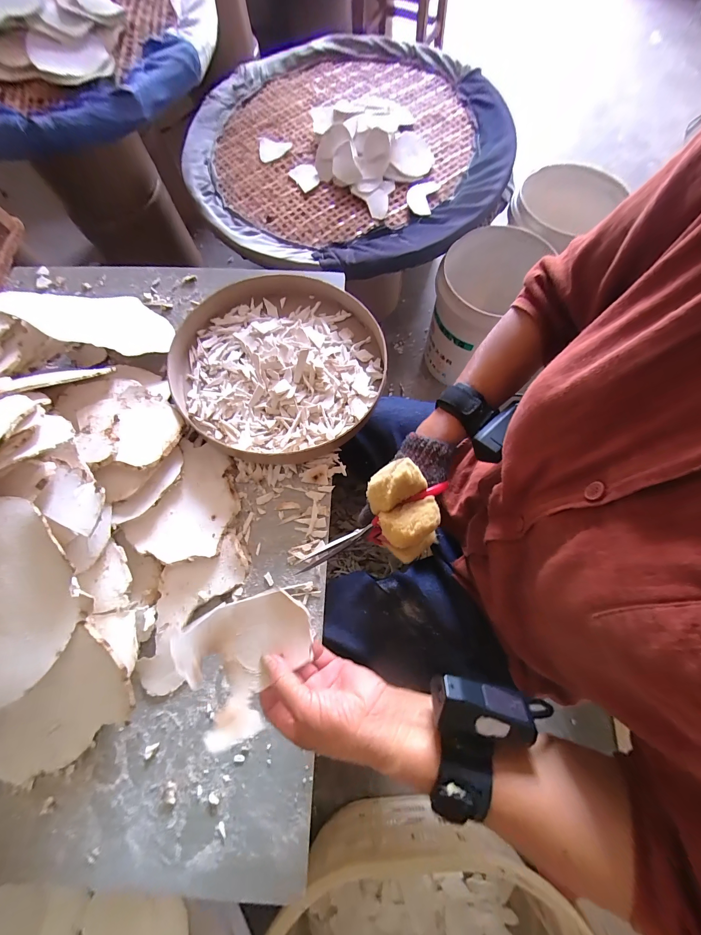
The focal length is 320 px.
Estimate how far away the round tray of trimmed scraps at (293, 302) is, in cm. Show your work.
Edge pixels: (167, 368), (387, 368)
Actual size ≈ 32.4 cm
Apparent size = 387 - 167 = 220 px
Depth = focal length · actual size / apparent size = 320 · 32.4 / 220 = 47.1 cm
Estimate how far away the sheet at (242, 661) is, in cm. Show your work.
Edge pixels: (175, 669), (309, 618)
Actual size ≈ 13.0 cm
Apparent size = √((309 - 175)² + (669 - 618)²) = 143 px
Depth = focal length · actual size / apparent size = 320 · 13.0 / 143 = 29.1 cm
